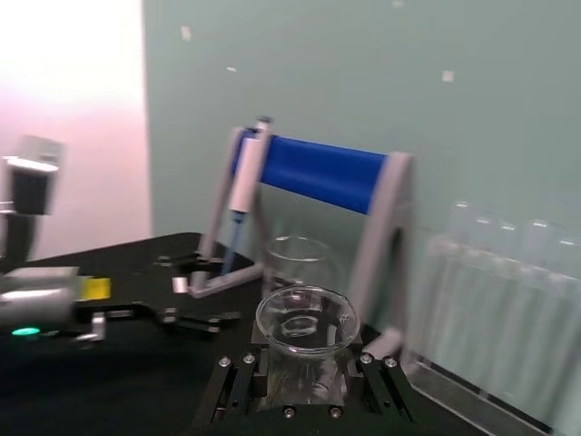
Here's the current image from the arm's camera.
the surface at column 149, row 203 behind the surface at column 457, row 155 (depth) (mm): 654
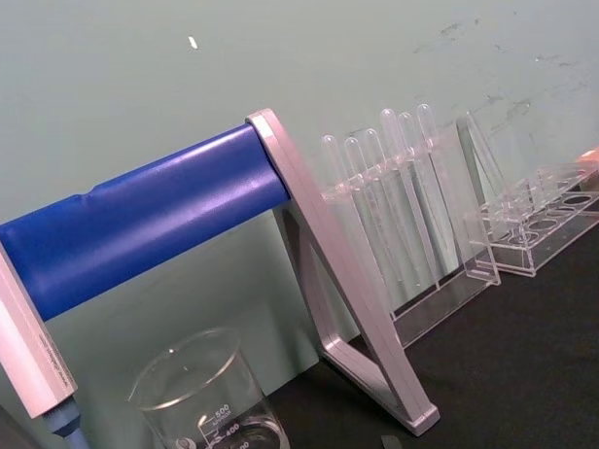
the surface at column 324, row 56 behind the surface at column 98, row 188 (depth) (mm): 215
